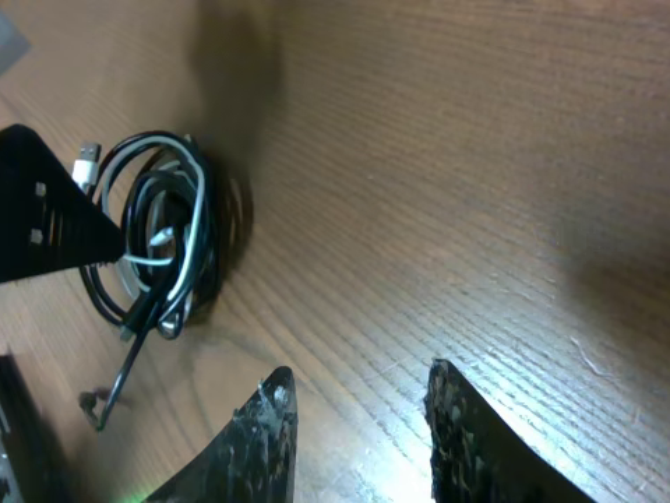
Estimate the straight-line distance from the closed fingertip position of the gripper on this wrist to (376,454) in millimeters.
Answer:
101

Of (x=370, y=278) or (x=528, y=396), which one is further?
(x=370, y=278)

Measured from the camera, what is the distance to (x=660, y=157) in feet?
0.44

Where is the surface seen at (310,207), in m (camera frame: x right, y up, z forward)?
(-0.011, 0.021, 0.219)

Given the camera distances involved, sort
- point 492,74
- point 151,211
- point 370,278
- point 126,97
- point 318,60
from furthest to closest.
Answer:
point 126,97
point 151,211
point 318,60
point 370,278
point 492,74

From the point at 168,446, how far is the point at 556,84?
27.1 cm

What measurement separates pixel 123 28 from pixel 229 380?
0.980 feet

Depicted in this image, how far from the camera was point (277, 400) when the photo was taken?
0.269 feet

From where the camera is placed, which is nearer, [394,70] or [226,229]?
[394,70]

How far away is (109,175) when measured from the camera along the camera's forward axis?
0.28 m

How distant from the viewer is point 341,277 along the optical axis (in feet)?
0.67

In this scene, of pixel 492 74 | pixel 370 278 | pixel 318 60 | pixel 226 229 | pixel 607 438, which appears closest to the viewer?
pixel 607 438

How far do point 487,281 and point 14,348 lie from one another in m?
0.46

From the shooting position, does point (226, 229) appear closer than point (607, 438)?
No

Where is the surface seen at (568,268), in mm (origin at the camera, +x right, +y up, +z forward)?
(77, -6, 146)

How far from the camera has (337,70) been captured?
0.716 feet

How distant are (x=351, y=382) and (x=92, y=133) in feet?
1.04

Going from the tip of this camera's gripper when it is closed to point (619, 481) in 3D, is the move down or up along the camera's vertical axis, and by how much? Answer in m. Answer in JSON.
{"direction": "down", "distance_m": 0.034}

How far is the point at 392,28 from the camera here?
0.20 m

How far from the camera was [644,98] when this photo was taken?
0.14 metres

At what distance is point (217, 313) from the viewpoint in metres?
0.25

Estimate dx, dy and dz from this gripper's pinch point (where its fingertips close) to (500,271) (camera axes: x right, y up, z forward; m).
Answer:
(0.056, 0.027, 0.065)

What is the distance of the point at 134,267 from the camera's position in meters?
0.28

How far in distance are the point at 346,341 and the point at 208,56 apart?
0.20m

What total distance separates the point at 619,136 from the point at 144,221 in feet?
0.81

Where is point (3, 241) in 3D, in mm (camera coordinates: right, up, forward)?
(-126, 4, 176)

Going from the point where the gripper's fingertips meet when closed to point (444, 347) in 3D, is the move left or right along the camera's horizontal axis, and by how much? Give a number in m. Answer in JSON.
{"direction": "right", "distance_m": 0.038}
